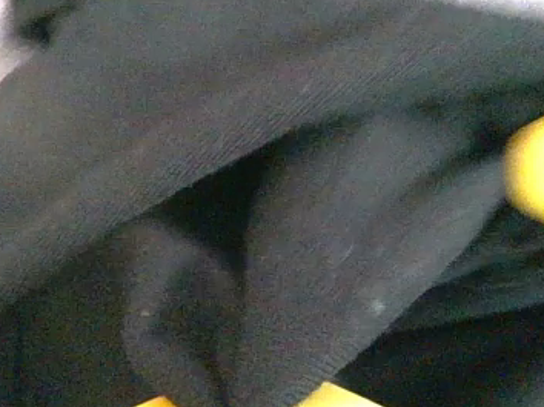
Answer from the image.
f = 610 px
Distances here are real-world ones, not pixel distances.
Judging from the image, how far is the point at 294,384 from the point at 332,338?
~0.7 cm
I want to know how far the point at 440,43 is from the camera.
~9.2 cm
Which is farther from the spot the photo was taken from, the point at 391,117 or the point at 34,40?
The point at 34,40
